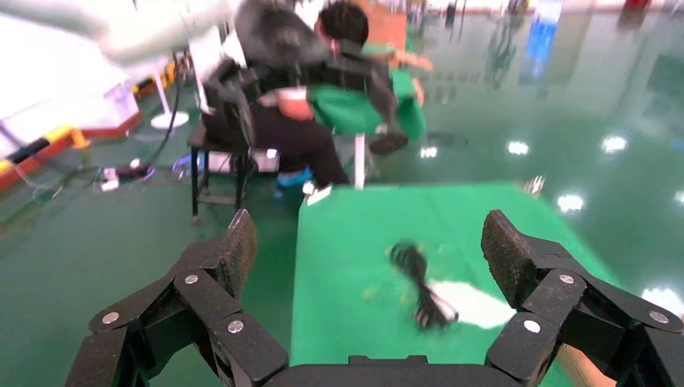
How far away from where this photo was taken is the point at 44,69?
7.870ft

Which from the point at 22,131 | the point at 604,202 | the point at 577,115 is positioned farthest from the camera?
the point at 577,115

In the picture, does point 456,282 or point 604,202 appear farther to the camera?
point 604,202

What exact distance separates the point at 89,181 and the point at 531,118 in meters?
3.311

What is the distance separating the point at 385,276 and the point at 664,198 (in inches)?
84.12

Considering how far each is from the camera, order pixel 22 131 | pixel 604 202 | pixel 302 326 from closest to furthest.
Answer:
pixel 302 326 < pixel 604 202 < pixel 22 131

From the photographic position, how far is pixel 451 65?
3875 mm

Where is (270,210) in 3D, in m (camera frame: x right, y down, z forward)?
(-0.425, 0.073, 2.035)

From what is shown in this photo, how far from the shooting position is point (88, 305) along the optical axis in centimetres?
149.2

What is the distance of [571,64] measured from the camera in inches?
150.34

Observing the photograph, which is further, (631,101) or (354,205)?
(631,101)

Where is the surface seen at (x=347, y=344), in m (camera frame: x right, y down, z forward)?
(0.004, 0.223, 0.530)

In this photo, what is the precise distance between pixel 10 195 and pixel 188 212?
47.48 inches

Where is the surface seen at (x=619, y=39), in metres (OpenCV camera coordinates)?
(3.394, -1.952, 4.290)

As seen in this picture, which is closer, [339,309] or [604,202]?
[339,309]

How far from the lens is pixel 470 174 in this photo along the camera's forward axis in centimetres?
226.2

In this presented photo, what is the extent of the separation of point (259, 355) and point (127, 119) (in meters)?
3.387

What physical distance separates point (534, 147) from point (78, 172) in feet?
10.389

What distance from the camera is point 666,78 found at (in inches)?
133.14

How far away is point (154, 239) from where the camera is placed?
1834 millimetres

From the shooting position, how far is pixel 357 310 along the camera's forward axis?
584 mm

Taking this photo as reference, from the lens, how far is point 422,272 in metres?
0.638

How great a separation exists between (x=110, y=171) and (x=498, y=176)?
2535 millimetres
